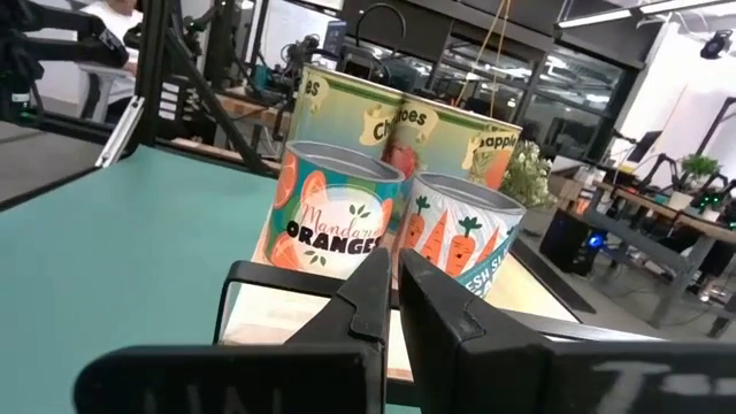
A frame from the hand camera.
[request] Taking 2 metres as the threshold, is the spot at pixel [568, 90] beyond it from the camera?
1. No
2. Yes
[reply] 2
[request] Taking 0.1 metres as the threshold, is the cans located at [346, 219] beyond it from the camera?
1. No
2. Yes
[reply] 2
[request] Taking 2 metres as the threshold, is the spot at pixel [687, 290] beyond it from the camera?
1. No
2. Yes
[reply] 2
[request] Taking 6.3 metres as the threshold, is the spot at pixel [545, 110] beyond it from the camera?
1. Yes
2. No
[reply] 2
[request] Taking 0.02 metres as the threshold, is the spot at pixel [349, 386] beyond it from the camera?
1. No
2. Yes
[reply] 2
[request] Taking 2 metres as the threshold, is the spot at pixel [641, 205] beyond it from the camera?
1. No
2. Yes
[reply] 2
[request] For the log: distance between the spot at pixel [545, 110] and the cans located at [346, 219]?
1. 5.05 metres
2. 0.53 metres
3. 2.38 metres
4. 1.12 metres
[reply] 1
